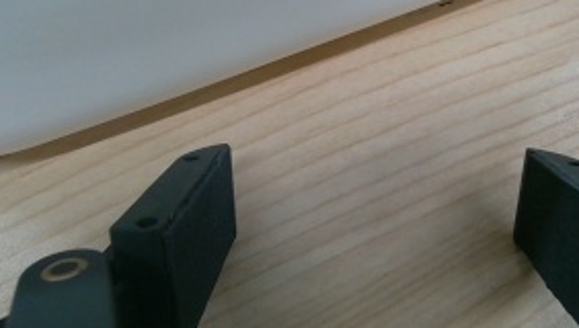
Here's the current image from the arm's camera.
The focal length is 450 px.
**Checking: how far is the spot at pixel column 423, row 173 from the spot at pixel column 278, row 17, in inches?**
I get 2.1 inches.

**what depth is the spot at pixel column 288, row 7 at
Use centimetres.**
10.4 centimetres from the camera.

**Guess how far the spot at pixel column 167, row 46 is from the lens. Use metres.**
Estimated at 0.100 metres.

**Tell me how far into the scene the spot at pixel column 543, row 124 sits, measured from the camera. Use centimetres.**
Around 11.6 centimetres.

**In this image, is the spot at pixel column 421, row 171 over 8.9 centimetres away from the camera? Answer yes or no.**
yes

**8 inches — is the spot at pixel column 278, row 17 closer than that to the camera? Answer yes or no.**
yes

